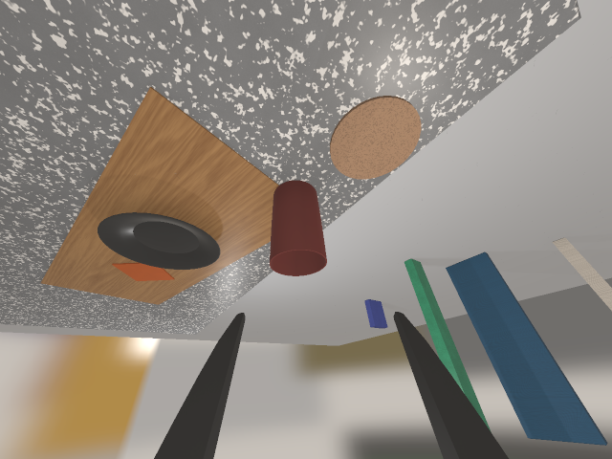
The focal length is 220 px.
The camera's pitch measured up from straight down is 54°.
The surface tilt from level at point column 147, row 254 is 24°.
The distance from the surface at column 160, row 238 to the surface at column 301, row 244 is 262 mm.
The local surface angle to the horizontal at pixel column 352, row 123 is 0°.
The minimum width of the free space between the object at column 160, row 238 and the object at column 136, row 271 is 25 mm.
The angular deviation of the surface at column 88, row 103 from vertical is 90°.
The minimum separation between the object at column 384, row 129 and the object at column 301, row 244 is 39 mm.
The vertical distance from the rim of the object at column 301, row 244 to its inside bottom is 97 mm.
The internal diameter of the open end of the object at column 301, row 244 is 59 mm.
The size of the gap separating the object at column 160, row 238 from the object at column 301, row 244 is 110 mm.
